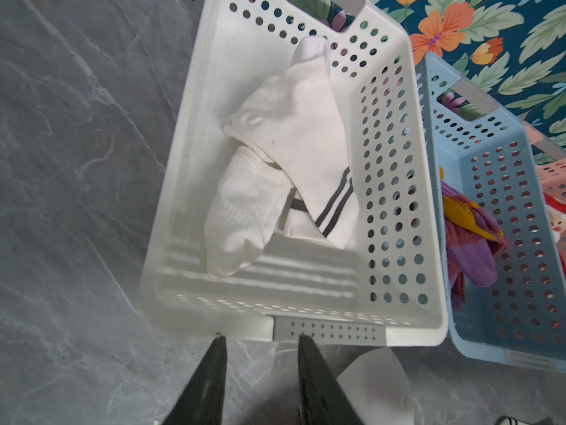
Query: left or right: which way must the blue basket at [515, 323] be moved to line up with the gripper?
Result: Left
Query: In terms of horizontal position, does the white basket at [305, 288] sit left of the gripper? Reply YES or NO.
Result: NO
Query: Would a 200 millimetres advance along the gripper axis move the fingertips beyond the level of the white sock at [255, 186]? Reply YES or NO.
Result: YES
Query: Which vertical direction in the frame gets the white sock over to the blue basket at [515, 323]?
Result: Down
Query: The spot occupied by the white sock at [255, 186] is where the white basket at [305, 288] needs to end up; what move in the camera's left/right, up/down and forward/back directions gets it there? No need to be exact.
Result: Left: 45 millimetres, up: 87 millimetres, back: 29 millimetres
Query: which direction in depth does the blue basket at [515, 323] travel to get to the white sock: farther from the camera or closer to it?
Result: Closer
